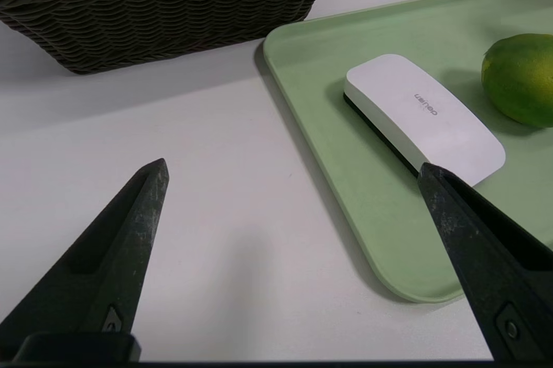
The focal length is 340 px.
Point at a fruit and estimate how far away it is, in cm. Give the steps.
Location: (542, 71)
Edges: (541, 34), (541, 126)
Size in pixels = 126 - 34 = 92 px
Actual size: about 6.8 cm
Distance from the camera = focal length * actual size / size in pixels = 340 * 6.8 / 92 = 25.1 cm
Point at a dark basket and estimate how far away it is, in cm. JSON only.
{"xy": [104, 31], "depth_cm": 25.7}
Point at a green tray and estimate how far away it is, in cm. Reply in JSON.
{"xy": [440, 29], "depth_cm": 34.5}
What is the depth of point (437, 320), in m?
0.208
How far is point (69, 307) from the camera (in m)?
0.066
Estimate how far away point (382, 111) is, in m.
0.248
